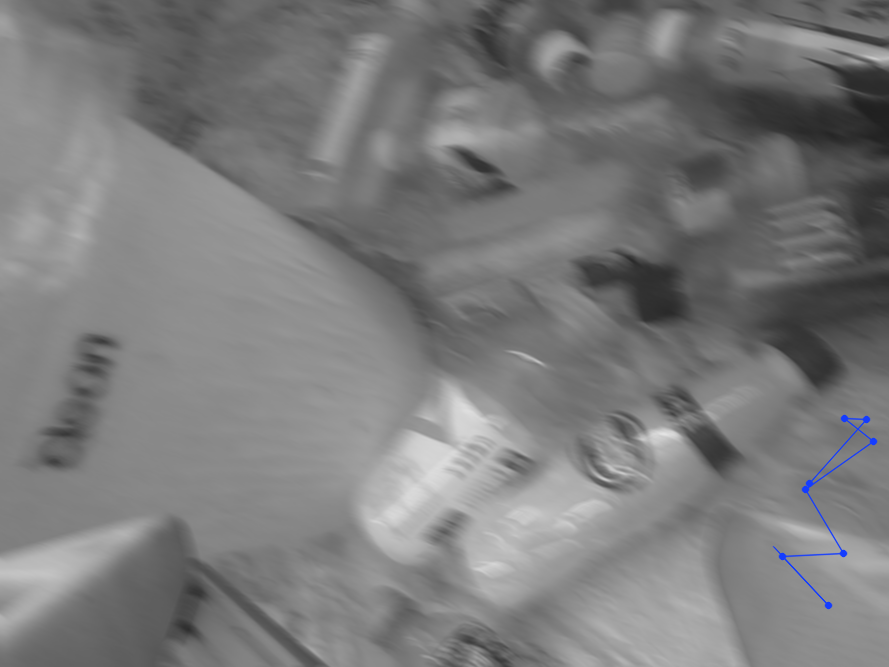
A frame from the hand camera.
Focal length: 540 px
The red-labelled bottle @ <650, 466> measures five centimetres across.
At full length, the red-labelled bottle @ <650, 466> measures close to twenty centimetres.
